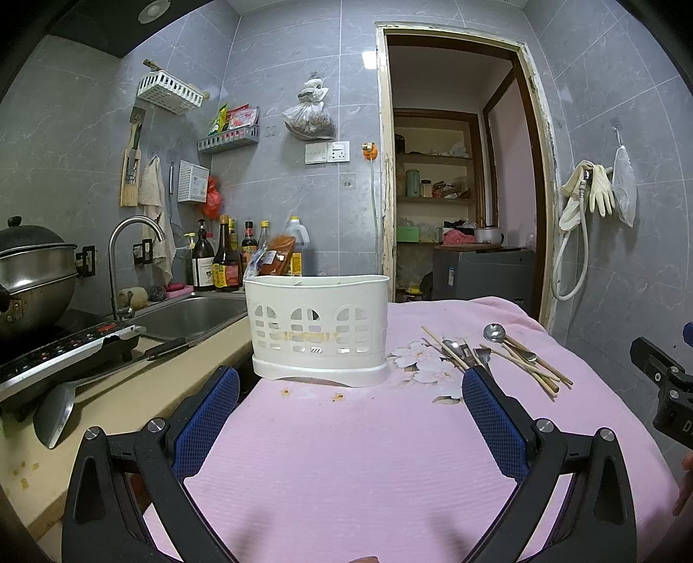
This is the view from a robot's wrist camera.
<question>the camera and pixel (x=424, y=419) more than 12 cm apart?
A. No
B. Yes</question>
<answer>B</answer>
<question>Hey, which is nearer the camera, pixel (x=256, y=493) or pixel (x=484, y=454)?
A. pixel (x=256, y=493)
B. pixel (x=484, y=454)</question>
<answer>A</answer>
<question>Say the depth of pixel (x=171, y=179).
A. 124.6 cm
B. 76.8 cm</question>
<answer>B</answer>
<question>Could you check which is nearer to the camera, pixel (x=209, y=212) or pixel (x=496, y=112)?
A. pixel (x=496, y=112)
B. pixel (x=209, y=212)</question>
<answer>B</answer>
